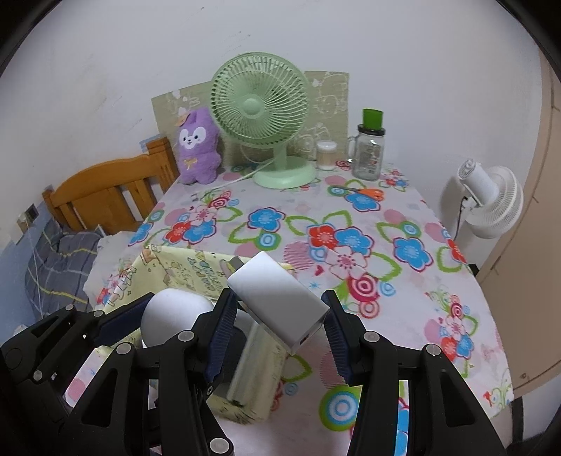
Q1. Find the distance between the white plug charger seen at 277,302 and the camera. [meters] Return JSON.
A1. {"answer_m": 0.093}

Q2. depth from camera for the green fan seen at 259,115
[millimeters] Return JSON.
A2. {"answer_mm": 362}

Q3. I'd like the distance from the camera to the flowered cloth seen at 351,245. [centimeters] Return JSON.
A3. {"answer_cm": 35.8}

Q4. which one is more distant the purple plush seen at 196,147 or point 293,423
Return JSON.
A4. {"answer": "purple plush seen at 196,147"}

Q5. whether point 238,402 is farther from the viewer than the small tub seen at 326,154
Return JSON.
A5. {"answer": false}

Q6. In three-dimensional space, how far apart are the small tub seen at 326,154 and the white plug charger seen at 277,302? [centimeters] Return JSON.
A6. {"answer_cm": 54.2}

